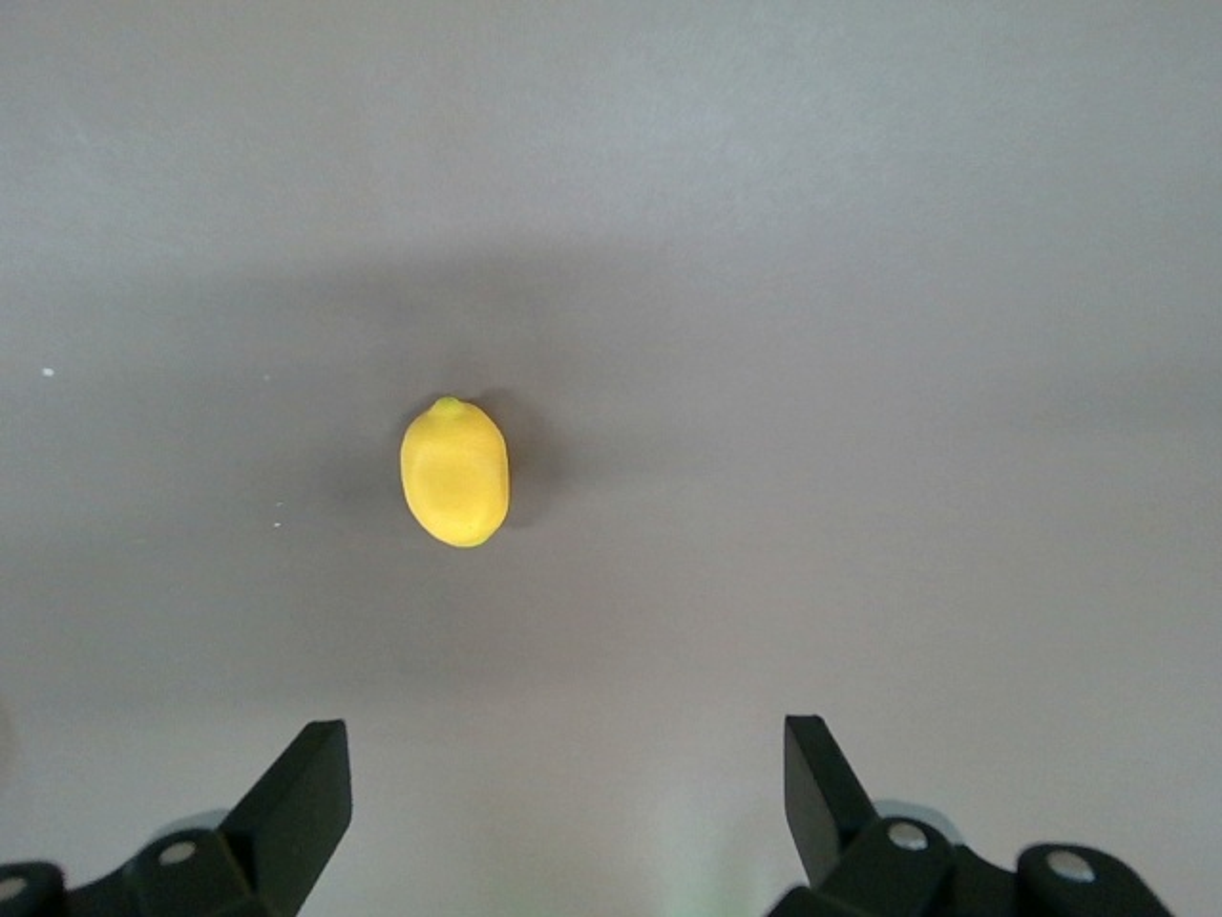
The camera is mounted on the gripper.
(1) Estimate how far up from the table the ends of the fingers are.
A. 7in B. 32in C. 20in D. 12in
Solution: D. 12in
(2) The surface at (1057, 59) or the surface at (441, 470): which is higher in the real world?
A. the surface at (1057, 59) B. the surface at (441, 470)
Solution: B. the surface at (441, 470)
